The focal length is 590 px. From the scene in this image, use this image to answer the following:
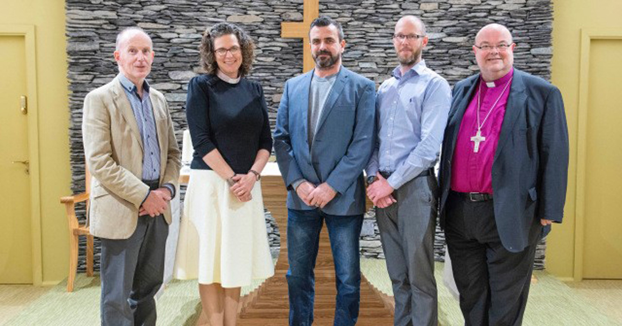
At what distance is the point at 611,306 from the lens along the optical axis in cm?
407

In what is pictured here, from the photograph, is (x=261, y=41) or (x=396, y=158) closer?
(x=396, y=158)

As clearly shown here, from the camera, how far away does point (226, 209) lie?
2607 millimetres

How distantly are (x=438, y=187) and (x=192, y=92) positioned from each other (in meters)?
1.19

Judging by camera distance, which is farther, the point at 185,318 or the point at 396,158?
the point at 185,318

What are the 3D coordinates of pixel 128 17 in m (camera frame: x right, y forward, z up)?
(-1.49, 4.78, 1.19)

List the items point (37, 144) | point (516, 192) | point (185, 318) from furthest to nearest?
point (37, 144), point (185, 318), point (516, 192)

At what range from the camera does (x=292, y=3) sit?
4891 mm

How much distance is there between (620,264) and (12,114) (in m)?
5.06

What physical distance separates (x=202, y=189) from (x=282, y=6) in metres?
2.70

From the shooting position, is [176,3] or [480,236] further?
[176,3]

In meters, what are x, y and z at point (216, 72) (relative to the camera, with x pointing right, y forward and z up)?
(-0.42, 2.62, 0.41)

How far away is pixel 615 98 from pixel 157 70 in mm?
3747

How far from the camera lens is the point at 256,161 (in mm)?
2660

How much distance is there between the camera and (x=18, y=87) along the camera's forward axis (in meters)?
4.64

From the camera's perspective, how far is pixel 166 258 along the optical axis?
3.91m

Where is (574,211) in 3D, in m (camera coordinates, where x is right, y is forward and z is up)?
(2.15, 4.79, -0.39)

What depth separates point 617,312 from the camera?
391 cm

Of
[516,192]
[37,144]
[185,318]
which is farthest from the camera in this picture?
[37,144]

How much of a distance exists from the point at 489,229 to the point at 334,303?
1068 millimetres

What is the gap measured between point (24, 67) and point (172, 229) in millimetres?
1876

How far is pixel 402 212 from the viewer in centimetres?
259

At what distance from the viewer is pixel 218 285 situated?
8.88ft
